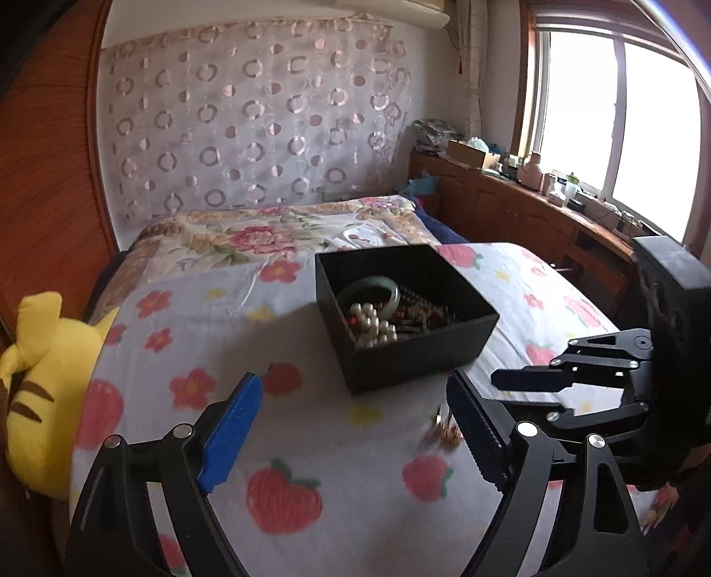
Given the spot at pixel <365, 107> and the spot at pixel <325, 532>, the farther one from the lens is the spot at pixel <365, 107>.
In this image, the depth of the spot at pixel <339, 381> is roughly 0.2 m.
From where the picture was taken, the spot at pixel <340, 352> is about 0.2 m away.
